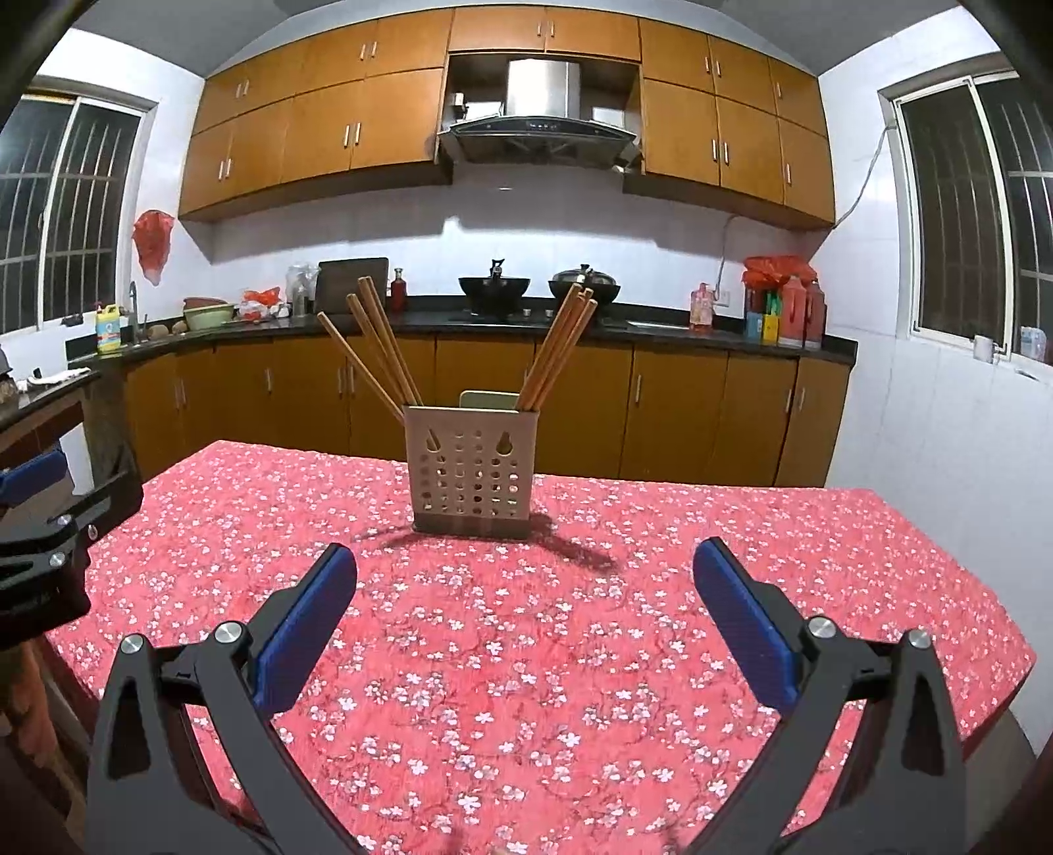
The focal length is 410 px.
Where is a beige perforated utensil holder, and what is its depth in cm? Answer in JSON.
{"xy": [469, 485], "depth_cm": 40.9}
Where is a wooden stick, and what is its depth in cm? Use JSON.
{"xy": [586, 316], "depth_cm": 32.2}
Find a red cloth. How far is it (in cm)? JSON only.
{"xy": [550, 692], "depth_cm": 23.9}
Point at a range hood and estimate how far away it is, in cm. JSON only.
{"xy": [543, 125], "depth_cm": 135.4}
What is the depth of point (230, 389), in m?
1.554
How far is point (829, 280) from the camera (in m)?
1.622
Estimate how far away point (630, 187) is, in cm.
173.4
